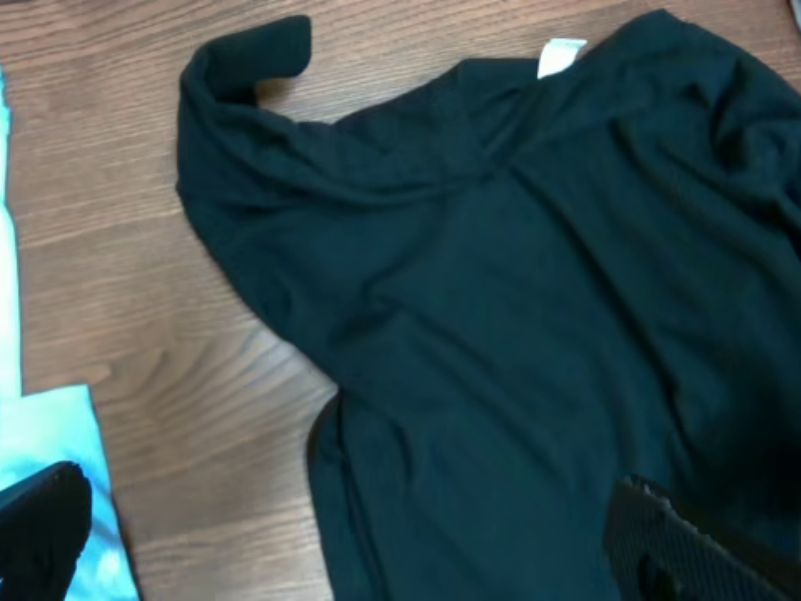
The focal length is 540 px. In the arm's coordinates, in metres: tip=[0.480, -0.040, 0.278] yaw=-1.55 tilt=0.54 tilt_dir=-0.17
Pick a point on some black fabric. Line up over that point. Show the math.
Black fabric: at (524, 249)
Where the gripper would land: (301, 378)
Offset right in the picture ≈ 0.159 m
Offset up in the picture ≈ 0.094 m
Picture right, in the arm's axes = (cos(yaw), sin(yaw)) = (cos(-1.55), sin(-1.55)) = (0.021, -1.000)
Picture up, in the arm's axes = (-sin(yaw), cos(yaw)) = (1.000, 0.021)
Move = offset right × picture right + offset up × picture up = 0.159 × (0.021, -1.000) + 0.094 × (1.000, 0.021) = (0.097, -0.157) m
Target = tip + move = (0.480, -0.040) + (0.097, -0.157) = (0.577, -0.197) m
Distance to move = √(0.097² + (-0.157)²) = 0.185 m
Lined up already (within 0.02 m)? 0.185 ≥ 0.02, so no
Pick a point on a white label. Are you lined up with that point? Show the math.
White label: at (561, 49)
Where the gripper would land: (301, 378)
Offset right in the picture ≈ 0.184 m
Offset up in the picture ≈ 0.241 m
Picture right, in the arm's axes = (cos(yaw), sin(yaw)) = (cos(-1.55), sin(-1.55)) = (0.021, -1.000)
Picture up, in the arm's axes = (-sin(yaw), cos(yaw)) = (1.000, 0.021)
Move = offset right × picture right + offset up × picture up = 0.184 × (0.021, -1.000) + 0.241 × (1.000, 0.021) = (0.245, -0.179) m
Target = tip + move = (0.480, -0.040) + (0.245, -0.179) = (0.725, -0.219) m
Distance to move = √(0.245² + (-0.179)²) = 0.303 m
Lined up (within 0.02 m)? 0.303 ≥ 0.02, so no
